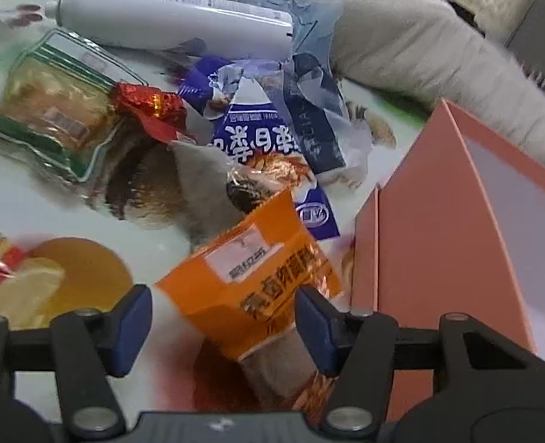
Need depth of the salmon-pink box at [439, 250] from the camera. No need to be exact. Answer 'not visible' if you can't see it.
Maybe 198 millimeters.

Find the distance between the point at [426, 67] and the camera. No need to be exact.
547 millimeters.

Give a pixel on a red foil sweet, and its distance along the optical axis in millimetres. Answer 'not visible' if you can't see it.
[150, 103], 289 millimeters

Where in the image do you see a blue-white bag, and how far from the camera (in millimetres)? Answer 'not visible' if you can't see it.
[264, 133], 304 millimeters

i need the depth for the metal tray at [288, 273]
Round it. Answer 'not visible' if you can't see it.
not visible

